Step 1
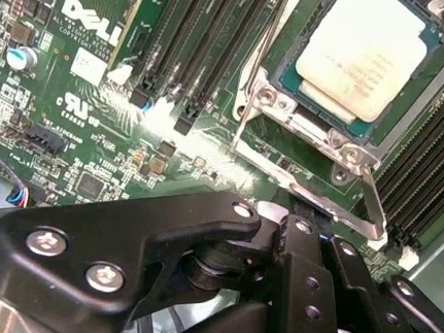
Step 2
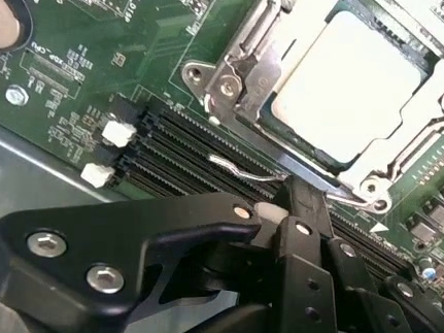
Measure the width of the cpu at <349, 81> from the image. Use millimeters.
44 millimeters
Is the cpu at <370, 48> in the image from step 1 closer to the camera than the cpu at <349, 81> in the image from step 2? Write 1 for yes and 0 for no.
0
